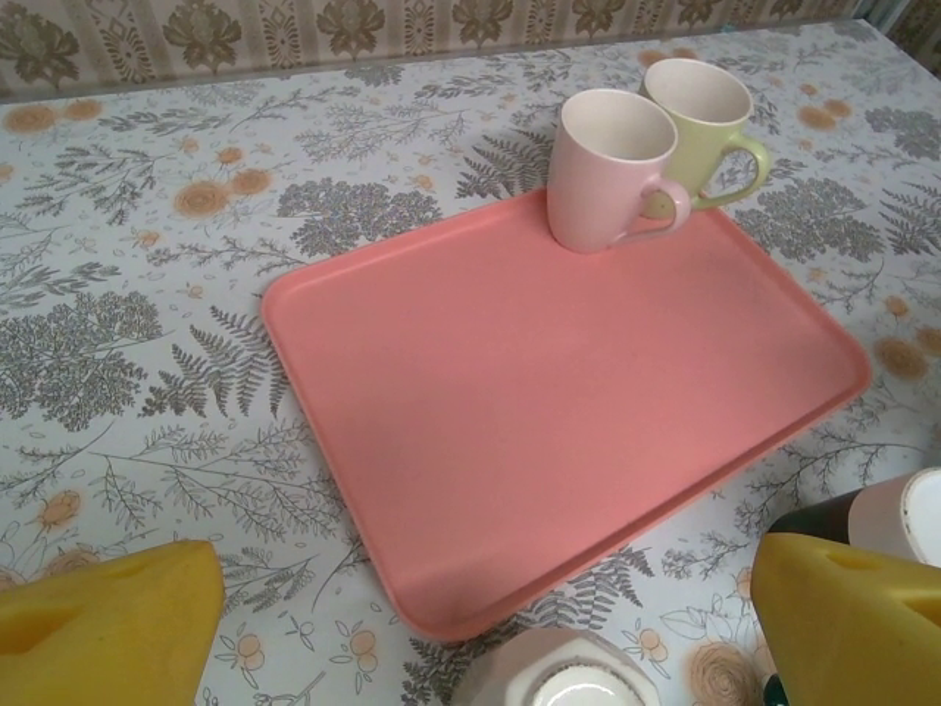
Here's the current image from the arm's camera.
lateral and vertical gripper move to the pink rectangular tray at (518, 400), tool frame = 2.5 centimetres right, 12.2 centimetres down
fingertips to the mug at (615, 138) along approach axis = 38.2 centimetres
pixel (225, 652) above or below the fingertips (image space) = below
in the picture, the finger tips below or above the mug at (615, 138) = below
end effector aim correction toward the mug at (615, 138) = 10.1 centimetres right, 3.0 centimetres up
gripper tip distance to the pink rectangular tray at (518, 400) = 28.7 centimetres
